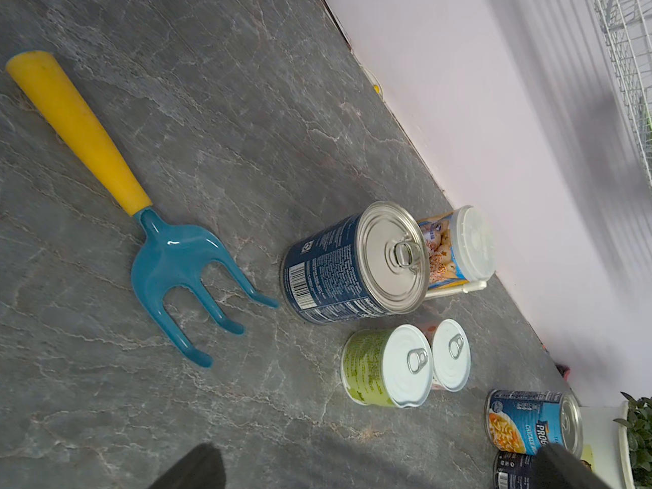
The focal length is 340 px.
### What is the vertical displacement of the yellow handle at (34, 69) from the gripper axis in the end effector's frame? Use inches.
3.8 up

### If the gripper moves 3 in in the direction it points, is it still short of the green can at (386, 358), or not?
yep

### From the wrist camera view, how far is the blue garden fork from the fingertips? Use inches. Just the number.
8.7

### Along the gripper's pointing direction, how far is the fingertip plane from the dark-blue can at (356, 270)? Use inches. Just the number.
6.1

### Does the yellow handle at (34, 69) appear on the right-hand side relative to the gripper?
nope

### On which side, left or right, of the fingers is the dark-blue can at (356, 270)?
left

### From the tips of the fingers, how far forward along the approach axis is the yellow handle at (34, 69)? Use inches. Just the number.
6.6

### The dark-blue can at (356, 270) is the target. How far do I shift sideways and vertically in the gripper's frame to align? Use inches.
0.4 left / 0.9 down

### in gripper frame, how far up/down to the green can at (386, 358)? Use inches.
4.8 down

